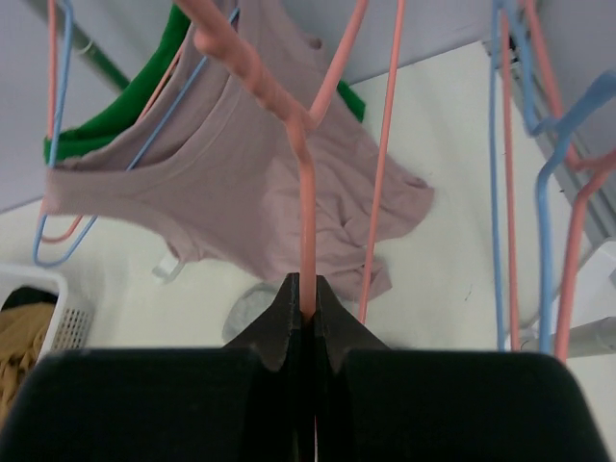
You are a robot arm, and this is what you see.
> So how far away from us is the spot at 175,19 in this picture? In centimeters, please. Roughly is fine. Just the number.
35
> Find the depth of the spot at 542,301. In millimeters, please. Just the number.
483
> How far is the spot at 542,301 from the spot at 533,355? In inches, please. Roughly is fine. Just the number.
21
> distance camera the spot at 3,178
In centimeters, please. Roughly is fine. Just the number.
69
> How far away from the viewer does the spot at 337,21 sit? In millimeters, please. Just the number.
548
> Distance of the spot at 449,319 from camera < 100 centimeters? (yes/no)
yes
